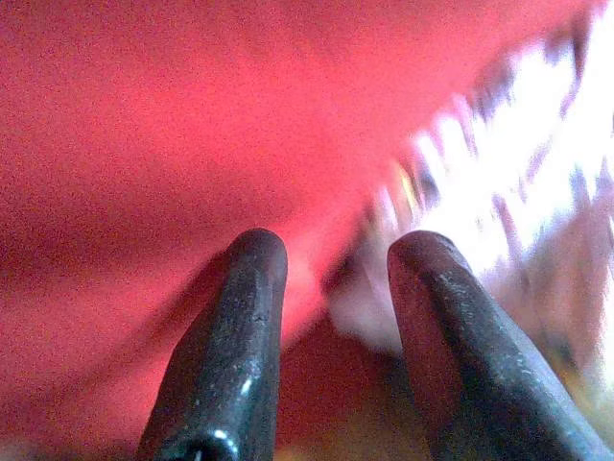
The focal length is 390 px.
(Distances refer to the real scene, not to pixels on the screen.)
I'd like to know the distance between point (247, 389) and point (531, 238). No need to be exact. Write numbers in words.
Answer:
Thirty-four centimetres.
Could you estimate how far point (247, 389) is from the camera? No need to be exact. Write numbers in words.
Answer:
Six centimetres.
depth check: point (494, 186) vs point (211, 326), which is farther
Answer:
Point (494, 186).
Compute the depth of point (226, 284) in camera coordinates. No need to be exact. Write numbers in words.
Answer:
Seven centimetres.
Give me the depth of point (531, 238). No need to be exact. Write numbers in words.
Answer:
Thirty-three centimetres.
Which sits in front relative to the camera, point (472, 186) or point (478, 339)?
Answer:
Point (478, 339).
Report the point-to-point distance between point (478, 339) and point (211, 326). No need to be exact. Write numbers in words.
Answer:
Four centimetres.
Calculate the distance from point (472, 186) to point (226, 284). No need to be exact. Write numbers in words.
Answer:
Thirty-four centimetres.
